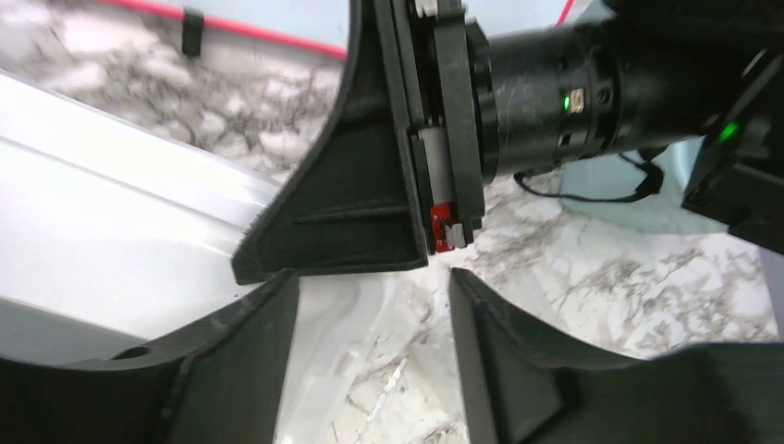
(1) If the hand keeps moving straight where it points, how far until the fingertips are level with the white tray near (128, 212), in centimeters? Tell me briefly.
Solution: 4.4 centimetres ahead.
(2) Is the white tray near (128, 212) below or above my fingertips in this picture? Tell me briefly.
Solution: The white tray near (128, 212) appears above the fingertips in the picture.
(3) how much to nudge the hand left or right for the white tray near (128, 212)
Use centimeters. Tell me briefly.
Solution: Close to 11.7 centimetres to the left.
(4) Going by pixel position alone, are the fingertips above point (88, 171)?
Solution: No.
